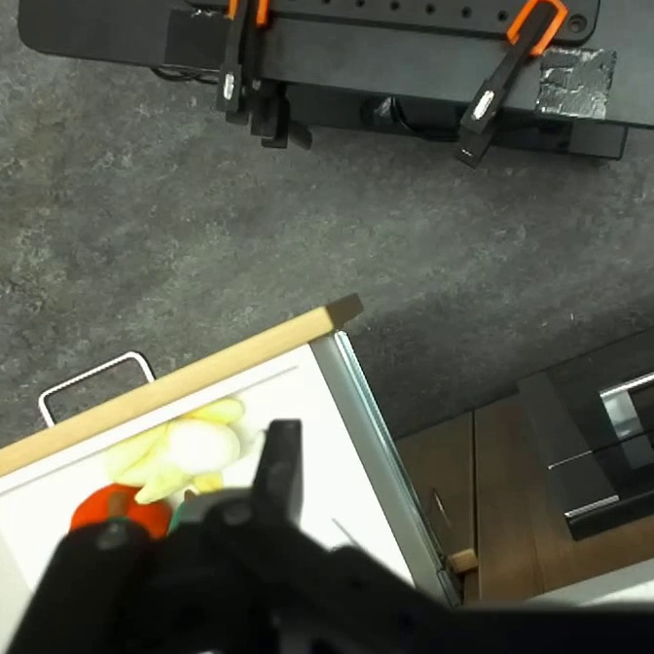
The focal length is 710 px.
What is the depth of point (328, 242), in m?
1.31
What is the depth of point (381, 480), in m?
0.55
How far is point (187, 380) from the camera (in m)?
0.51
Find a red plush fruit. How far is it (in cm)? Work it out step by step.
Position in the image: (111, 502)
Edge pixels: (79, 505), (171, 515)
Apparent size = sqrt((171 - 79)^2 + (515 - 505)^2) = 93 px
Actual size: about 8.2 cm
Distance = focal length * actual size / apparent size = 710 * 8.2 / 93 = 62.6 cm
